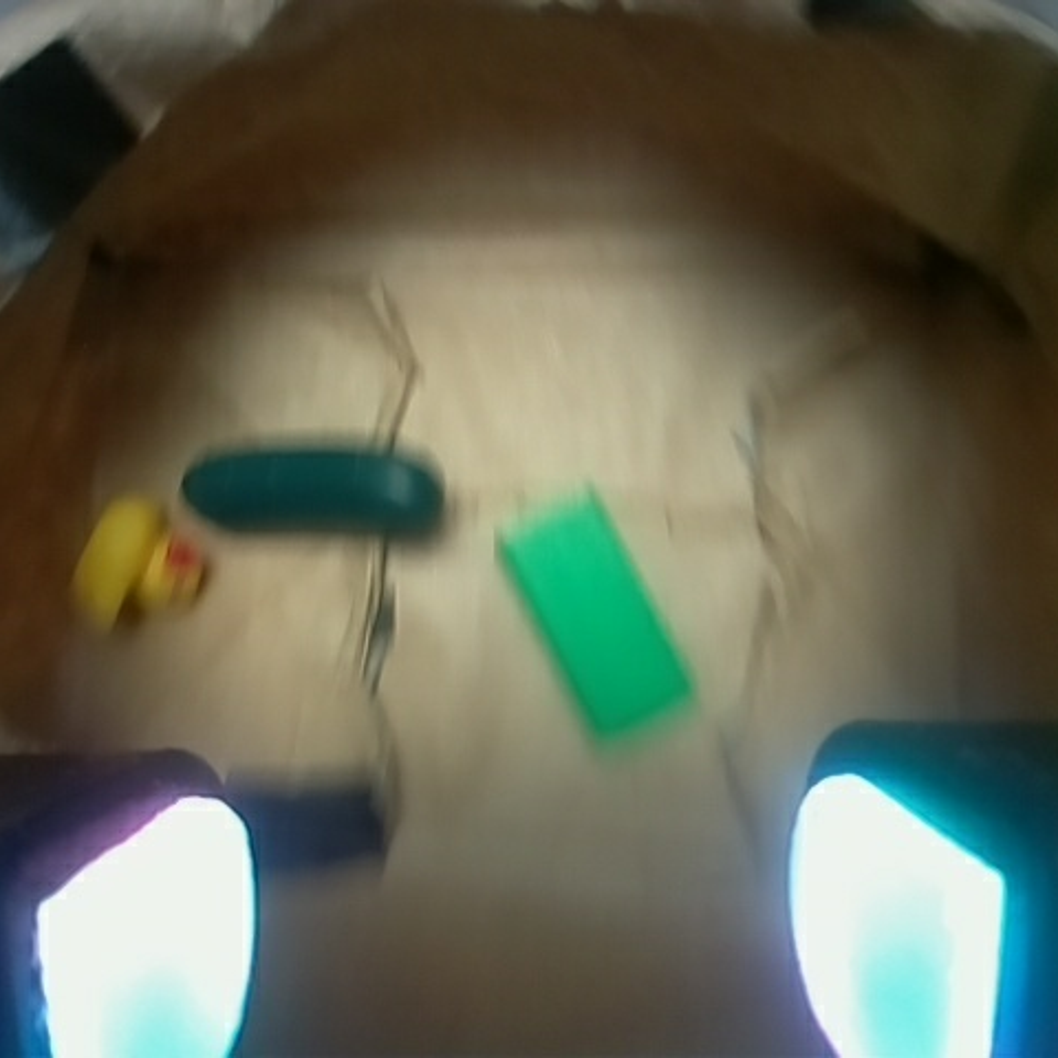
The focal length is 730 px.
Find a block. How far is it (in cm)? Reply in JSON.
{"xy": [591, 616], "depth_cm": 19.8}
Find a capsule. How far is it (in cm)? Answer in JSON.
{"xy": [311, 490], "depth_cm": 19.3}
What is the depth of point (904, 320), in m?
0.205
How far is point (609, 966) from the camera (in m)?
0.198
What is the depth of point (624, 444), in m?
0.211
